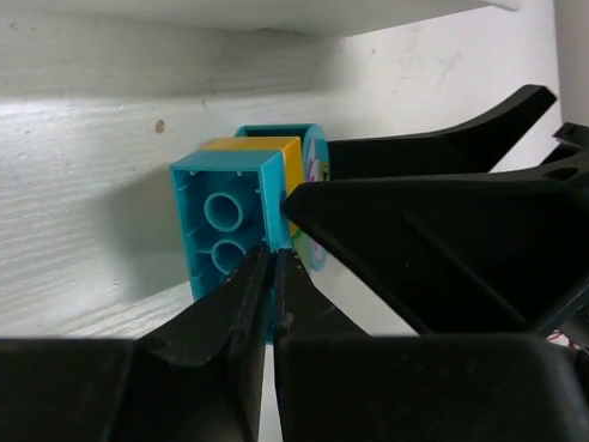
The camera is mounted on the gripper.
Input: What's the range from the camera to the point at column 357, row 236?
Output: It's roughly 5.7in from the lens.
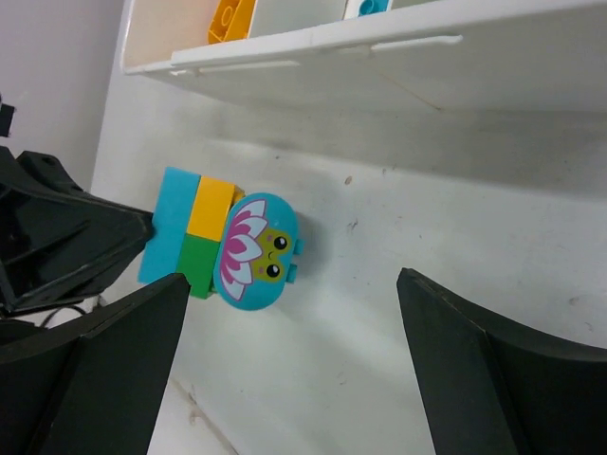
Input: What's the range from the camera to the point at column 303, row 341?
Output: It's roughly 9.2in from the lens.
